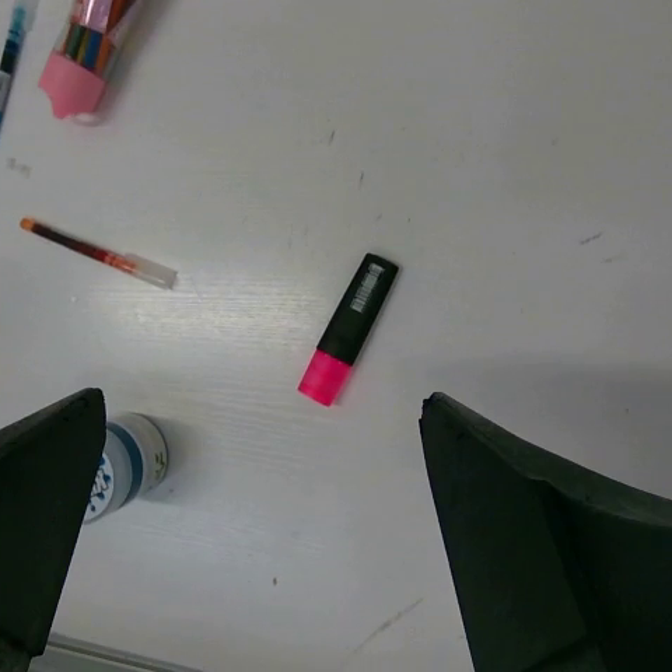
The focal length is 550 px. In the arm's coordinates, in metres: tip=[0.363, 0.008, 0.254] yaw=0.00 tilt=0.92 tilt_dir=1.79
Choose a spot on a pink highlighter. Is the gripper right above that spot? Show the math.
Pink highlighter: at (347, 329)
Where the gripper would land: (373, 366)
Gap right in the image ≈ -0.014 m
Gap up in the image ≈ 0.025 m
Image right, in the arm's axes = (cos(yaw), sin(yaw)) = (cos(0.00), sin(0.00)) = (1.000, 0.000)
Image up, in the arm's axes = (-sin(yaw), cos(yaw)) = (0.000, 1.000)
Move = gap right * image right + gap up * image up = -0.014 * (1.000, 0.000) + 0.025 * (0.000, 1.000) = (-0.014, 0.025) m
Target = tip + move = (0.363, 0.008) + (-0.014, 0.025) = (0.349, 0.033) m
Length of the move = sqrt((-0.014)^2 + 0.025^2) = 0.029 m
Lined up (within 0.02 m)? 0.029 >= 0.02, so no
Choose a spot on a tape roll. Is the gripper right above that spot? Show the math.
Tape roll: at (133, 455)
Where the gripper would land: (373, 366)
Gap right in the image ≈ -0.156 m
Gap up in the image ≈ -0.061 m
Image right, in the arm's axes = (cos(yaw), sin(yaw)) = (cos(0.00), sin(0.00)) = (1.000, 0.000)
Image up, in the arm's axes = (-sin(yaw), cos(yaw)) = (0.000, 1.000)
Move = gap right * image right + gap up * image up = -0.156 * (1.000, 0.000) + (-0.061) * (0.000, 1.000) = (-0.156, -0.061) m
Target = tip + move = (0.363, 0.008) + (-0.156, -0.061) = (0.207, -0.053) m
Length of the move = sqrt((-0.156)^2 + (-0.061)^2) = 0.168 m
Lined up (within 0.02 m)? 0.168 >= 0.02, so no
